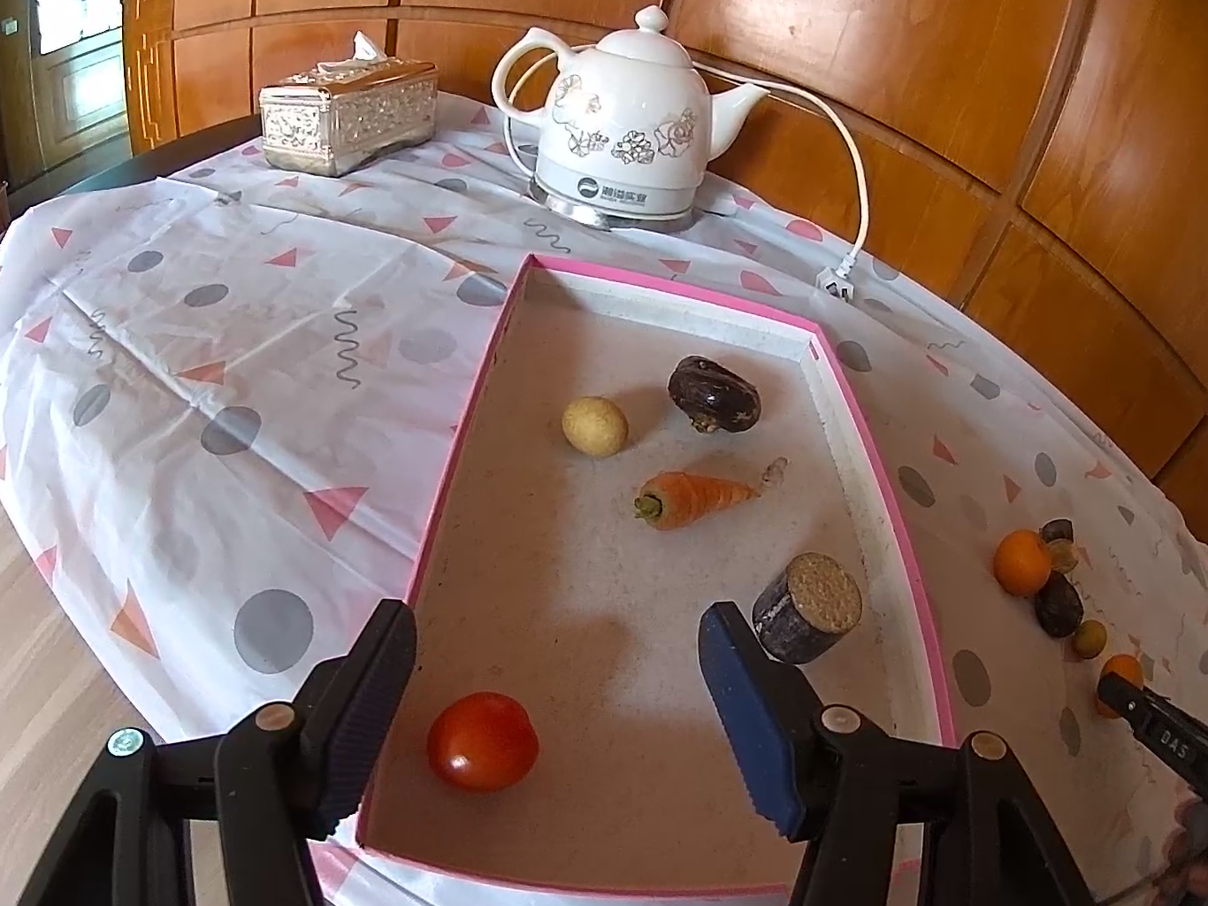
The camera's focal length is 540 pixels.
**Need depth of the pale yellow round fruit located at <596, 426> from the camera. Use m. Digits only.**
0.220

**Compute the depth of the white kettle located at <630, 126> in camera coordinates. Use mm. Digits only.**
352

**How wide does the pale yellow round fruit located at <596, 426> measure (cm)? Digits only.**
2.8

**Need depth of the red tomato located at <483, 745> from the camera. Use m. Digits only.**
0.126

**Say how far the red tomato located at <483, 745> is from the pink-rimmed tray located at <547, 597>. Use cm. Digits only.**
6.7

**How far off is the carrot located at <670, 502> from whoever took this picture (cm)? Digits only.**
19.9

